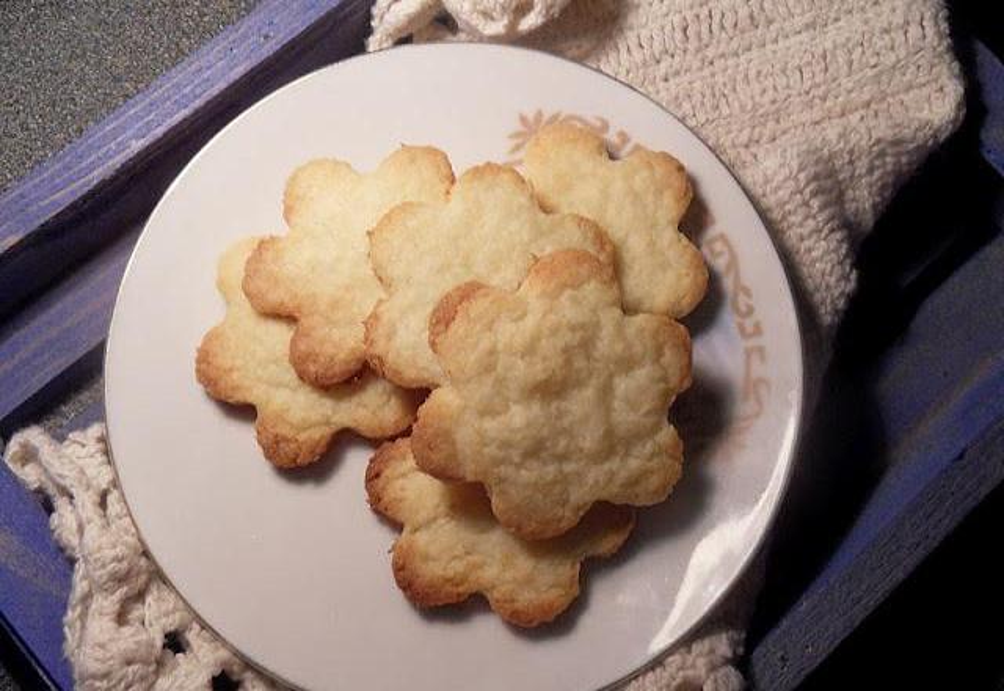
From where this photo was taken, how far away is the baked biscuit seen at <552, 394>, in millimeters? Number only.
416
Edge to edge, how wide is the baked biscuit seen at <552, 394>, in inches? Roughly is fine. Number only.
3
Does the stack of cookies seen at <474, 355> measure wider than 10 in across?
No
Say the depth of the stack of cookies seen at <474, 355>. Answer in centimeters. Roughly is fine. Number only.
41
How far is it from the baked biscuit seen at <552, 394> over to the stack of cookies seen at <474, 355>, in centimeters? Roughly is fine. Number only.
2
